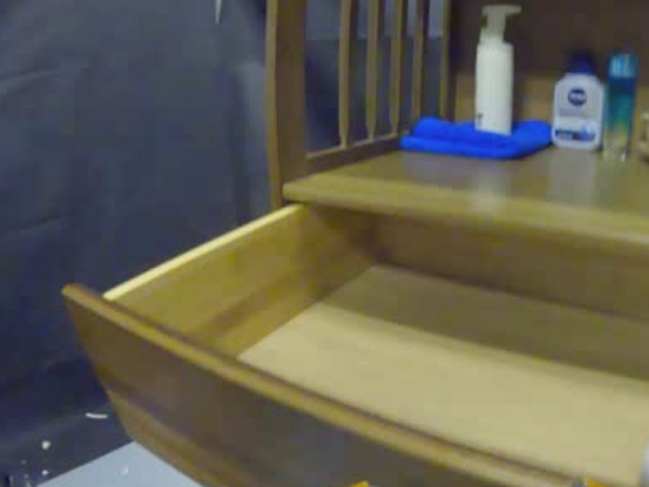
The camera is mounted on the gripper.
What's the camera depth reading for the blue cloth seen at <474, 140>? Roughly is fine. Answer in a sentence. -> The blue cloth seen at <474, 140> lies at roughly 56 cm from the camera.
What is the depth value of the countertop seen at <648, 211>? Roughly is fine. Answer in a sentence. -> The z-distance from the camera to the countertop seen at <648, 211> is 35 cm.
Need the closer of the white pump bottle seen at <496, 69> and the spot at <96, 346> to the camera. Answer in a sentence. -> Comparing how far the white pump bottle seen at <496, 69> and the spot at <96, 346> are from the camera, the nearer is the spot at <96, 346>.
